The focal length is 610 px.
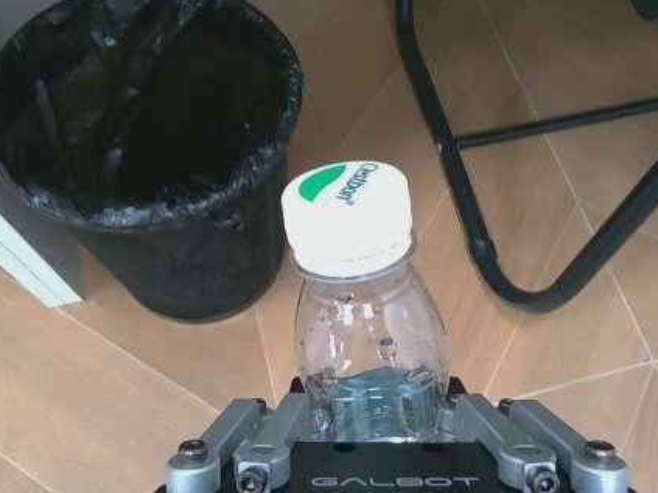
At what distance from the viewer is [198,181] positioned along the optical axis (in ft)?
2.428

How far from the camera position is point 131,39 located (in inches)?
21.55

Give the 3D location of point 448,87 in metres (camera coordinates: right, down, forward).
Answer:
(0.165, -0.219, 0.835)

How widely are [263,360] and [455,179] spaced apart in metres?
0.314

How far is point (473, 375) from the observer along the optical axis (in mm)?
660

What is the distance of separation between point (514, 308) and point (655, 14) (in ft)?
1.349

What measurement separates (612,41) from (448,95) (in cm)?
27.2

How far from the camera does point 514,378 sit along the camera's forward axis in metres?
0.658

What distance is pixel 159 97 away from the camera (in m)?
0.606

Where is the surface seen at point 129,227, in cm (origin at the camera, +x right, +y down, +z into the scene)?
(-13.6, -1.3, 42.0)

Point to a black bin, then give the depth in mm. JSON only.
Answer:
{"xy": [140, 129], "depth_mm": 632}

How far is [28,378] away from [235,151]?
32.7cm

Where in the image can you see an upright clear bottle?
[361, 302]

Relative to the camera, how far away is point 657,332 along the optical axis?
0.682 meters

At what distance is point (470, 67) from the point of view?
0.851 meters

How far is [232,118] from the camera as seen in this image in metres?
0.616

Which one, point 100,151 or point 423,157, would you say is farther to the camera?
point 423,157

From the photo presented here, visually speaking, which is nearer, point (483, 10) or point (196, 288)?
point (196, 288)

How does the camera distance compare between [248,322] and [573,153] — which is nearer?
[248,322]
